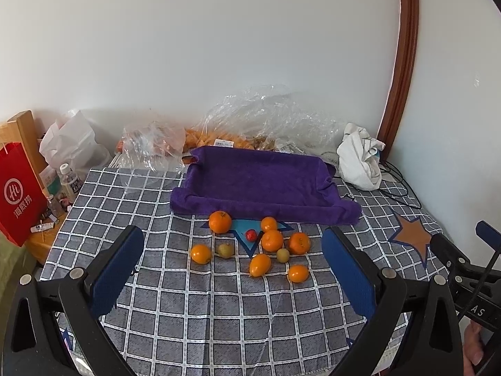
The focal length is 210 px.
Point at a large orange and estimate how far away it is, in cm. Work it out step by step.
Position in the image: (272, 239)
Endpoints: (260, 240), (283, 240)
Apparent size = 283 - 260 = 23 px
Real size ≈ 3.9 cm
Depth = focal length * real size / apparent size = 210 * 3.9 / 23 = 35.6 cm
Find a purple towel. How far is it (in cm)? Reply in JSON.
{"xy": [251, 184], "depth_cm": 50.3}
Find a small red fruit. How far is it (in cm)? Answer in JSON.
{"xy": [251, 234], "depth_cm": 36.7}
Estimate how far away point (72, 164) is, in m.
0.53
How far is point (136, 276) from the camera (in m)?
0.28
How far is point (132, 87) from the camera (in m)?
0.60
